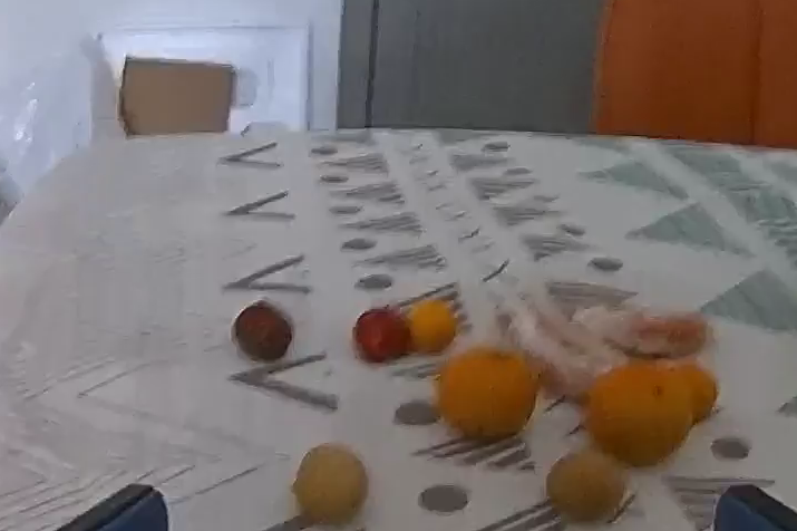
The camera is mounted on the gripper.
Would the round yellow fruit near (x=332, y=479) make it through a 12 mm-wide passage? No
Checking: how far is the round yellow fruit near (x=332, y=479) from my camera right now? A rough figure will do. 268 mm
